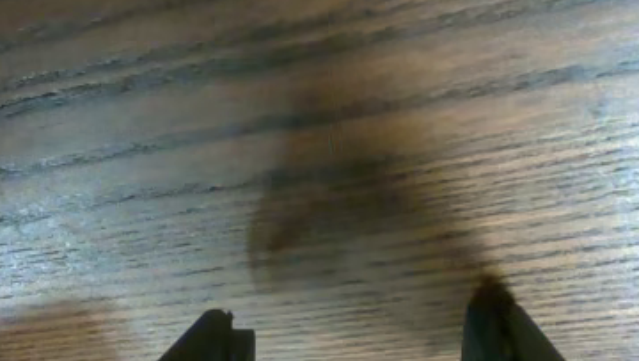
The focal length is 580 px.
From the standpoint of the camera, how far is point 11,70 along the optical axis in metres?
0.087

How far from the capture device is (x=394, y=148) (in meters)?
0.085

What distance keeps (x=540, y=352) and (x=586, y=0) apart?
4.5 centimetres

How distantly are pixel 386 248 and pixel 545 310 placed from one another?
29 mm

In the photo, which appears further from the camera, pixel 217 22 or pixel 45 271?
pixel 45 271

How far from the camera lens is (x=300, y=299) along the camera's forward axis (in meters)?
0.104

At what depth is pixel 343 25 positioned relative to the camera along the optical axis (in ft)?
0.249

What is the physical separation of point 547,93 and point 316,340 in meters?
0.061

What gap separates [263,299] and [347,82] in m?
0.045

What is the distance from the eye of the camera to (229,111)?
0.086 meters

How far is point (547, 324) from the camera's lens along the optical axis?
98mm

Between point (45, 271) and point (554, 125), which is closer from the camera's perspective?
point (554, 125)

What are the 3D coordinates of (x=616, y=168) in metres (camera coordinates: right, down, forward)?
(0.042, -0.002, 0.081)

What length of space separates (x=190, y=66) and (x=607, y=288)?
0.241 ft

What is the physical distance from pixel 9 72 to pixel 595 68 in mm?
85

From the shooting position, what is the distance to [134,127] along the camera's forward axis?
9.0 cm

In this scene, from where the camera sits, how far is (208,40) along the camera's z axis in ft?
0.262

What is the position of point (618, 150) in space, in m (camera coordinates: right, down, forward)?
(0.042, -0.004, 0.080)

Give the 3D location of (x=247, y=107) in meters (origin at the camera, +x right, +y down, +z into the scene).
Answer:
(-0.011, -0.011, 0.085)

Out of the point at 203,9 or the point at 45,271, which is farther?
the point at 45,271

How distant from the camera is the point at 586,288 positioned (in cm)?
9.3
